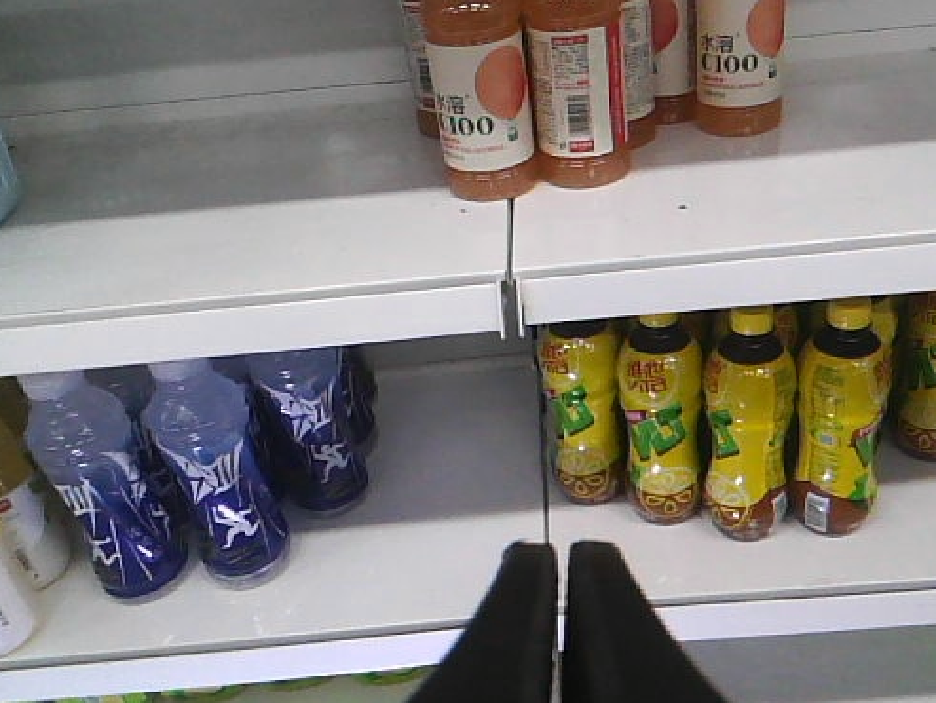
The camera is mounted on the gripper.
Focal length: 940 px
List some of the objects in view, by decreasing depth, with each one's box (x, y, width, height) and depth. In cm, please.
yellow bottle: [537, 319, 86, 185]; 73.4 cm
yellow bottle: [619, 314, 83, 210]; 70.0 cm
yellow bottle: [704, 306, 92, 234]; 67.6 cm
yellow bottle: [792, 298, 95, 238]; 67.1 cm
amber bottle white label: [528, 27, 99, 133]; 60.7 cm
amber bottle white label: [427, 34, 107, 139]; 59.9 cm

